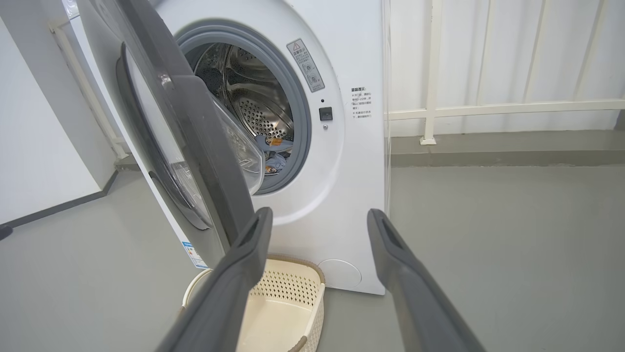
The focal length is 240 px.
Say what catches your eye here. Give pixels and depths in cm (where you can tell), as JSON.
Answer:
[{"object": "clothes", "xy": [274, 156], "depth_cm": 64.3}, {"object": "white railing", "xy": [488, 110], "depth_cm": 102.5}, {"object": "grey gasket", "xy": [305, 142], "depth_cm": 43.3}, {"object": "door", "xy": [195, 122]}, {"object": "basket", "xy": [288, 303], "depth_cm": 58.8}]

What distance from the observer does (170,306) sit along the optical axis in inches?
24.83

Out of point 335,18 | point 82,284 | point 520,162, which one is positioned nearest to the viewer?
point 335,18

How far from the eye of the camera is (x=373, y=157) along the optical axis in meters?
0.395

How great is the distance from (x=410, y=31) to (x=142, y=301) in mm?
1378

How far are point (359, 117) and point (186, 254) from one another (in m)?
0.774

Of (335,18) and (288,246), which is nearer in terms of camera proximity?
(335,18)

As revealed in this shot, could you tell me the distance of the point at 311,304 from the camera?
0.560m

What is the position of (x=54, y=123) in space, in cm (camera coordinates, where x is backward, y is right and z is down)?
(-123.5, -142.5, -29.2)

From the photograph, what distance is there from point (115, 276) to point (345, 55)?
0.967 meters

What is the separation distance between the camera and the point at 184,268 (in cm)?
75.7

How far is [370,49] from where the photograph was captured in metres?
0.323

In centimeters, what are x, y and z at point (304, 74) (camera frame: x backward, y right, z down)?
(-37.8, -1.3, -16.3)

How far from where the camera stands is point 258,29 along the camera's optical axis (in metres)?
0.362

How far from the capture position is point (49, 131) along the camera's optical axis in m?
1.224

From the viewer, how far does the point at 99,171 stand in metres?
1.461

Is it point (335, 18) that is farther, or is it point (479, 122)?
point (479, 122)

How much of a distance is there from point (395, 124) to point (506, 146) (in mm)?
495
